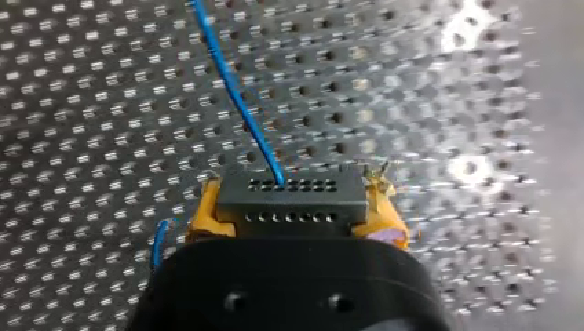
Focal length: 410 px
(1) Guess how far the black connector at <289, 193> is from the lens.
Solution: About 12.2 centimeters from the camera.
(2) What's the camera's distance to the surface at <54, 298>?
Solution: Depth: 29.6 centimeters.
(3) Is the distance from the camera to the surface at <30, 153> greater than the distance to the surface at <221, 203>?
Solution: Yes.
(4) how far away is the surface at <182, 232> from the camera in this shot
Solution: Its depth is about 29.1 centimeters.
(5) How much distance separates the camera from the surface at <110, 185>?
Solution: Close to 29.1 centimeters.
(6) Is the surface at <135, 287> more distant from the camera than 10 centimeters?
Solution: Yes.
